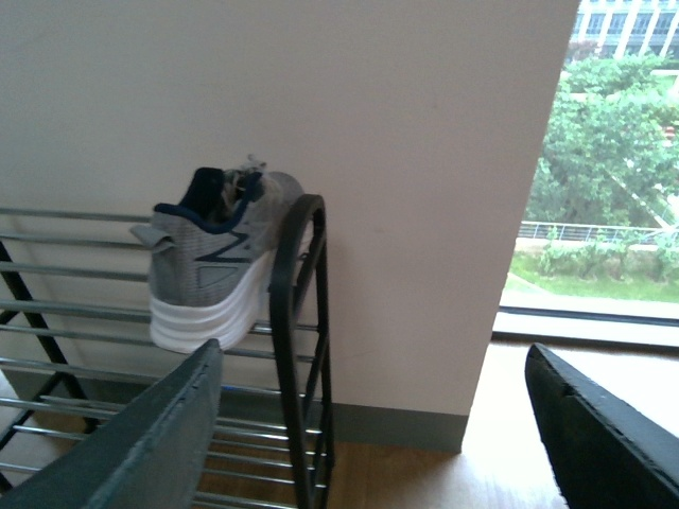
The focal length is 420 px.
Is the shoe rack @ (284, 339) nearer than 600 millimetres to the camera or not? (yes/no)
yes

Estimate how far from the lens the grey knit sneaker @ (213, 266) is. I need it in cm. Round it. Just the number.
33

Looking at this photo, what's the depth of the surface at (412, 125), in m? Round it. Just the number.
0.49

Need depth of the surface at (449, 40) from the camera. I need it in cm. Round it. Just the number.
44

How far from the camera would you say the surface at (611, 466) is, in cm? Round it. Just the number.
7

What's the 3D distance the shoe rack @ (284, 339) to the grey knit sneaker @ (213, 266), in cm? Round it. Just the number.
8

